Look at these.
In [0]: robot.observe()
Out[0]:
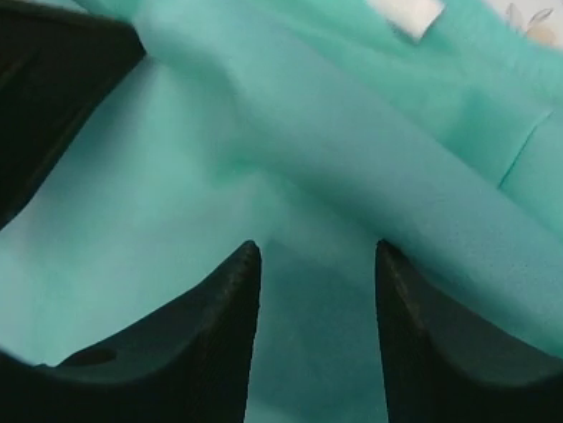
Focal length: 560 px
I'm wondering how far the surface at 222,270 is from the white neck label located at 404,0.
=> ~4.5 in
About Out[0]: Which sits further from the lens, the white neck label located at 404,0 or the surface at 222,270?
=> the white neck label located at 404,0
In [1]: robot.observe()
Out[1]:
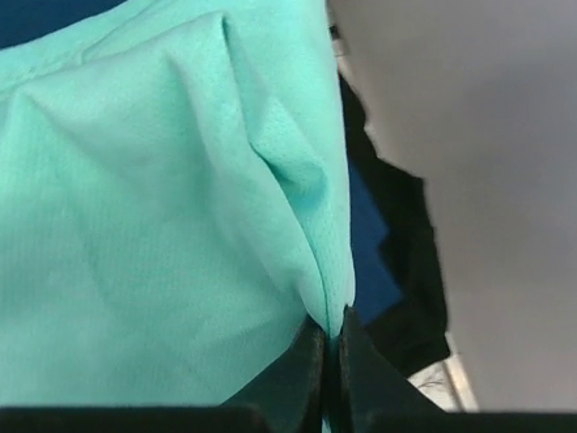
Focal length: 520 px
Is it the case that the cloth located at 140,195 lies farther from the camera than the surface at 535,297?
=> no
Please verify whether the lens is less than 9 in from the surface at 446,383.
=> no
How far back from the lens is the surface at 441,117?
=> ~10.6 in
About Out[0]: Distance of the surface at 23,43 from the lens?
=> ~5.8 in
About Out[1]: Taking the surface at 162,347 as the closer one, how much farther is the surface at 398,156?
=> ~5.4 in
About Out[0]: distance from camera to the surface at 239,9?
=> ~6.3 in
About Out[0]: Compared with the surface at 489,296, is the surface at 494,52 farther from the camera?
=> yes
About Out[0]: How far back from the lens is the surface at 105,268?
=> ~7.5 in
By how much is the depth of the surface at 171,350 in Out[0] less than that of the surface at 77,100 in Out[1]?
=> 3.3 in
